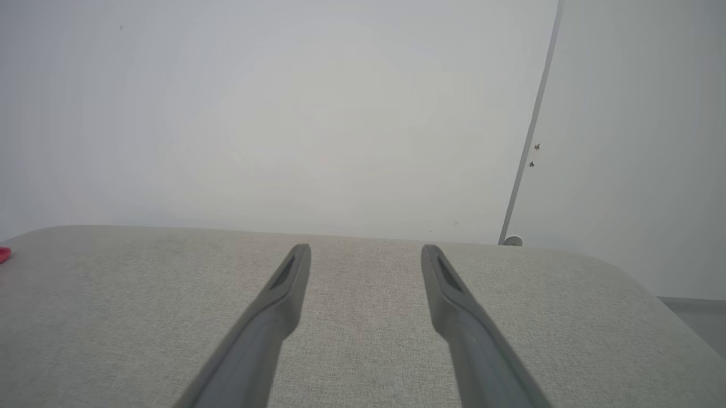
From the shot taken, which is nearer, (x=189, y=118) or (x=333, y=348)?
(x=333, y=348)

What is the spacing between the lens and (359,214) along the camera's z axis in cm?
62.7

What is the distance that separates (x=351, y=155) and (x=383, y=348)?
0.391 m

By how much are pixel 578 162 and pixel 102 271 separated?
0.868m

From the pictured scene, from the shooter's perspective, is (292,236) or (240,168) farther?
(240,168)

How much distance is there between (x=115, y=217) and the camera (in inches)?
26.23

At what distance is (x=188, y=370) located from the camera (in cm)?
24.2

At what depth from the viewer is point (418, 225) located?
2.061ft

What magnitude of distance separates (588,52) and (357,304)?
0.611m

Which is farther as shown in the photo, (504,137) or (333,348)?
(504,137)

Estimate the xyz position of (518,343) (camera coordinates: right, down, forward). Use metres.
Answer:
(0.152, 0.137, 0.272)

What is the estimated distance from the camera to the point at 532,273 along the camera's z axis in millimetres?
382

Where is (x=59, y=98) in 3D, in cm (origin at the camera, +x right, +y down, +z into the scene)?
(-63.6, -22.2, 55.9)

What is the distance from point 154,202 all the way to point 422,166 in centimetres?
61.3

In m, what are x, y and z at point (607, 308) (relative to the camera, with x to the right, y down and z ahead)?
(0.287, 0.124, 0.322)

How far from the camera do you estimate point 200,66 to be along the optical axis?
52.1 centimetres

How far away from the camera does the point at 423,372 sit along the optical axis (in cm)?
24.4

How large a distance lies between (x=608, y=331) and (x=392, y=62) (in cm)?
48.9

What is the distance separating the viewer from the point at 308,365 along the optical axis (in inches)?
9.73

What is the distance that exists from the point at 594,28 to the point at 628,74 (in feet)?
0.383

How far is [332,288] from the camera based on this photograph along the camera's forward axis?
33.5cm

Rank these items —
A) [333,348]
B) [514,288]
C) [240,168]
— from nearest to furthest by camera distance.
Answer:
1. [333,348]
2. [514,288]
3. [240,168]

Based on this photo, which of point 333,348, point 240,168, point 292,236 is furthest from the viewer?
point 240,168
